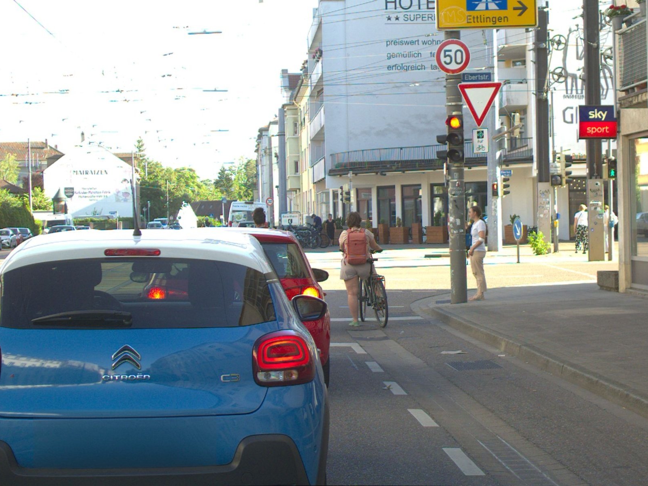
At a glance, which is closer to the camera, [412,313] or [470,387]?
[470,387]

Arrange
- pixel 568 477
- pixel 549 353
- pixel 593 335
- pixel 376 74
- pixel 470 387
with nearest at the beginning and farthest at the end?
pixel 568 477 → pixel 470 387 → pixel 549 353 → pixel 593 335 → pixel 376 74

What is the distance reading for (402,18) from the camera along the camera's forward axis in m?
73.9

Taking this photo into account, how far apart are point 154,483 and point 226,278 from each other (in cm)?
95

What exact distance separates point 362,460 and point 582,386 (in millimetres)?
4219

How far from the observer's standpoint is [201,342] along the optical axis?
5679mm

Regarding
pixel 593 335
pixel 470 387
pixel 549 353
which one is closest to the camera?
pixel 470 387

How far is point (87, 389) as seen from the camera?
559 centimetres

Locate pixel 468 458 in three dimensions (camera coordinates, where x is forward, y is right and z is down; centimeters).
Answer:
(904, 94, 139)

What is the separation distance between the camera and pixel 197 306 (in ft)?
18.5

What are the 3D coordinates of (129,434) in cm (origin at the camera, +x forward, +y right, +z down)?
(550, -77, 75)

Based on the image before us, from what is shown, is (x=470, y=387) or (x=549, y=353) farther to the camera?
(x=549, y=353)

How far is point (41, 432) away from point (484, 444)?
16.0ft

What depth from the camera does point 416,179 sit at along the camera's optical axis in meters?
71.8

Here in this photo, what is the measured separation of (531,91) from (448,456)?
57.6m

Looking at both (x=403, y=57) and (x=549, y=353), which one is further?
(x=403, y=57)

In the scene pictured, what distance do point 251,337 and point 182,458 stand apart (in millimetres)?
573

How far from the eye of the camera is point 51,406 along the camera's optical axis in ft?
18.1

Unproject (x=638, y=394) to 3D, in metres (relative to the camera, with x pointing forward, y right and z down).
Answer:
(10.98, 2.49, 1.19)

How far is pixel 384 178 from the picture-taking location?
2905 inches

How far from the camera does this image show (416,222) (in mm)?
72199

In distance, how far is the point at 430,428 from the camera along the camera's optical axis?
1026cm

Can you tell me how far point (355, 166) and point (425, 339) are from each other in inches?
2209
